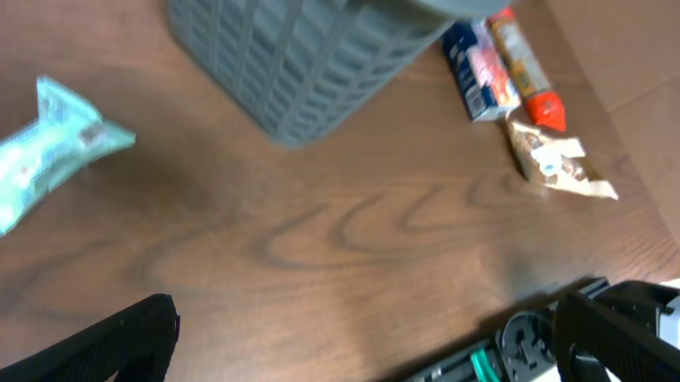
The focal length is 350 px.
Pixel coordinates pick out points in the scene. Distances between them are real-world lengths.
pixel (619, 109) to pixel (25, 71) dist ... 1077mm
pixel (671, 167) depth value ... 750mm
true distance pixel (539, 251) to pixel (357, 298) ... 339mm
depth at pixel (357, 298) ... 396mm
